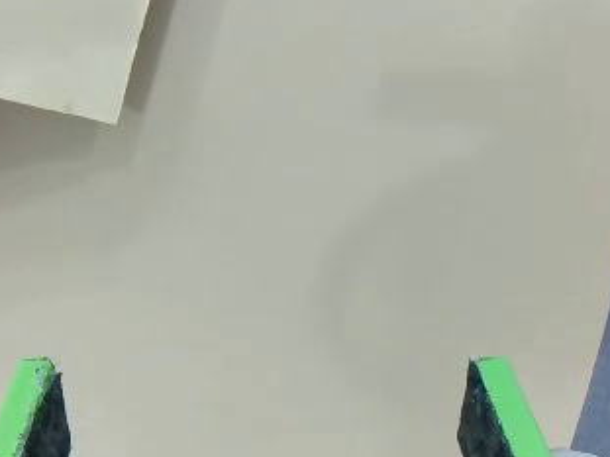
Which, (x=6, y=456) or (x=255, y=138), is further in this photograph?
(x=255, y=138)

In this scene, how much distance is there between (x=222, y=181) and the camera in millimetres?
423

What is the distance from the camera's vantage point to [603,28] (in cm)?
42.6

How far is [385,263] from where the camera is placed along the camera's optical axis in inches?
16.96

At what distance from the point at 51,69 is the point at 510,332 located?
320 mm

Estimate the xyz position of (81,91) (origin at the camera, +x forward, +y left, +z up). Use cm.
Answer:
(38.1, 12.6, 7.7)

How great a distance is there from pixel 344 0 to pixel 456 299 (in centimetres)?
19.7

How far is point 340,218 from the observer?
42.8 cm

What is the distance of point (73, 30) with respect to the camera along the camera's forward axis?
37.1 centimetres

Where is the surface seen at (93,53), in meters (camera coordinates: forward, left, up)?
(0.379, 0.120, 0.097)

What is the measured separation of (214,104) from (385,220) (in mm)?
125

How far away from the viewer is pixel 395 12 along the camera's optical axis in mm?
420

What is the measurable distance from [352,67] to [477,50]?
0.080 meters

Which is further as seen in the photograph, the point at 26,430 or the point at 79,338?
the point at 79,338

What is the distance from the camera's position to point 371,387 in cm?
43.6

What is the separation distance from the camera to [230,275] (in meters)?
0.428

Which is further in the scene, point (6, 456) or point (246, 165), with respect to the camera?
point (246, 165)

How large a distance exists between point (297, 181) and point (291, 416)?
0.483 ft

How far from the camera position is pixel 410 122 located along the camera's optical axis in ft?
1.395

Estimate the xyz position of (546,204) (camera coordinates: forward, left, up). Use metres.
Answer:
(0.432, -0.153, 0.014)

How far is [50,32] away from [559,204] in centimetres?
32.5
